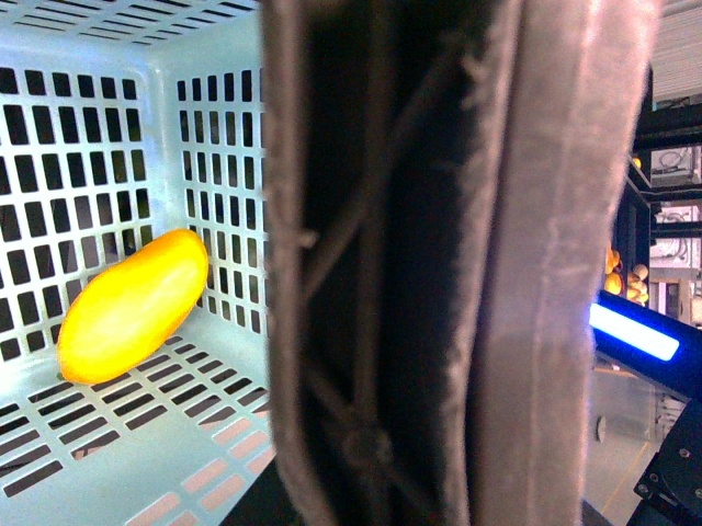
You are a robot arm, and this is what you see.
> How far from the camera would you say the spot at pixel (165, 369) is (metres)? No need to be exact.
About 0.30 metres from the camera.
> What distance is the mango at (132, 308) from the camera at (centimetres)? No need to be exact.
Somewhere near 28 centimetres.
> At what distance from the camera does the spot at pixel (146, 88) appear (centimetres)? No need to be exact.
Roughly 29 centimetres from the viewpoint.
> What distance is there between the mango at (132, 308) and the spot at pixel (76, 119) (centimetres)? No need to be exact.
The distance is about 12 centimetres.
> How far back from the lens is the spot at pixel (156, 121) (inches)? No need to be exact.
I'd say 12 inches.
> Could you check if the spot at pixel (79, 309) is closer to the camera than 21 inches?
Yes
